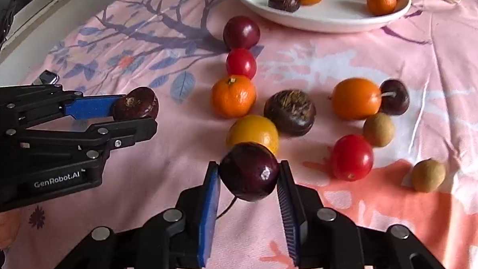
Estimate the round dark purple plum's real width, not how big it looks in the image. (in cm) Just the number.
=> 2.8
